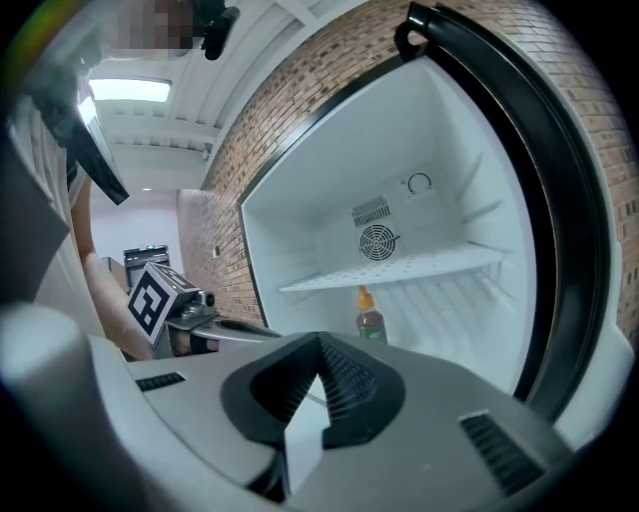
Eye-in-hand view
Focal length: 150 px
distance camera to the spot at (207, 162)	144.2 cm
farther target (the spot at (262, 229), the bottle seen at (371, 318))	The spot at (262, 229)
sensor-to-spot at (220, 196) distance	123.8 cm
the bottle seen at (371, 318) to the spot at (271, 223) straight line	29.7 cm
distance camera to the spot at (321, 204)	37.5 cm
